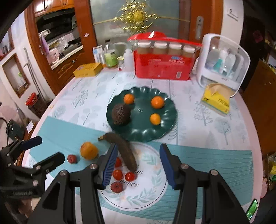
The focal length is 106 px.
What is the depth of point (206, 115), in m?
0.358
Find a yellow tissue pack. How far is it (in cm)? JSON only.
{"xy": [216, 102], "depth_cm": 33.7}
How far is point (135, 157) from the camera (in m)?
0.286
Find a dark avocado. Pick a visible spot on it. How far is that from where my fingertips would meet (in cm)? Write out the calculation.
Where the fingertips would meet: at (139, 147), depth ≈ 12.9 cm
Dark avocado: at (121, 114), depth ≈ 31.4 cm
Ahead = object depth - fingertip depth = 31.4 - 12.9 = 18.5 cm
Right of the fingertips ≈ -5.4 cm
Down from the fingertips ≈ -5.0 cm
Distance = sqrt(ahead^2 + right^2 + down^2) = sqrt(18.5^2 + (-5.4)^2 + (-5.0)^2) = 19.9 cm
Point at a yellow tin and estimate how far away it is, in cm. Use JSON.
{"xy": [88, 70], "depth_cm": 54.2}
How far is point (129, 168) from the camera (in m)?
0.251
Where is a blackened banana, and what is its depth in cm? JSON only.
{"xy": [121, 148], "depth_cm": 27.3}
